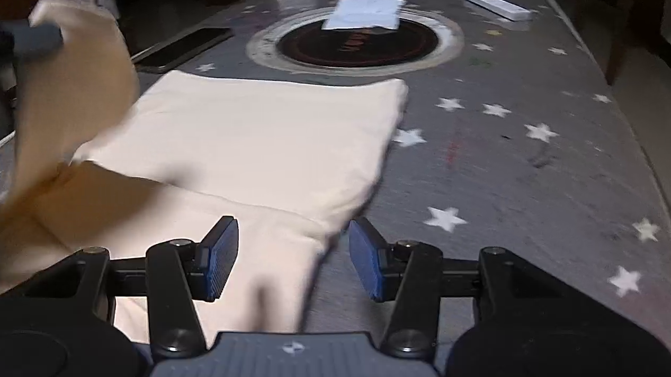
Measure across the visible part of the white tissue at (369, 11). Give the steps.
Physical size: about 12.0 cm
Edges: (331, 11), (400, 11)
Apparent size = 400 - 331 = 69 px
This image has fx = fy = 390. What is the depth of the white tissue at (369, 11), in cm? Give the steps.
Distance from the camera = focal length * physical size / apparent size = 390 * 12.0 / 69 = 67.8 cm
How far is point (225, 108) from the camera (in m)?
0.397
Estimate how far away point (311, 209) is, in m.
0.254
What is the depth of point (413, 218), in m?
0.245
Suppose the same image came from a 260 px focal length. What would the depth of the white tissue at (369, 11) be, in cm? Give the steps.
Distance from the camera = focal length * physical size / apparent size = 260 * 12.0 / 69 = 45.2 cm
